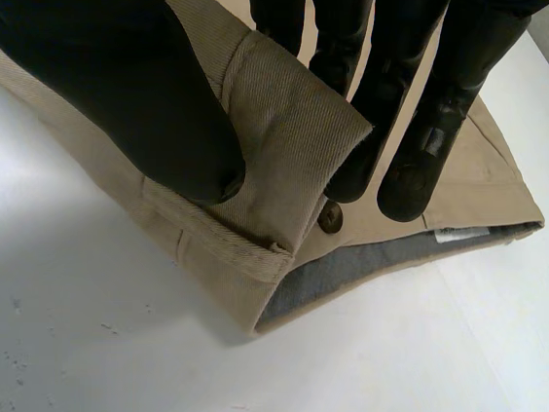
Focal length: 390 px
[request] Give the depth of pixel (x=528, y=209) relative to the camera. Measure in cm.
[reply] Maybe 33.5 cm.
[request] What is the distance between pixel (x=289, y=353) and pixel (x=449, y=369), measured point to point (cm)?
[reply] Best guess: 11.4 cm.
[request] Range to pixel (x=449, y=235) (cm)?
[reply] It's roughly 27.9 cm from the lens.
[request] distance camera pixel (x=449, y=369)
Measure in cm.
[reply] It's about 22.8 cm away.
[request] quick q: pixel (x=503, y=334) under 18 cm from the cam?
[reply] no
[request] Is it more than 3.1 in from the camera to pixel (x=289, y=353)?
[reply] yes
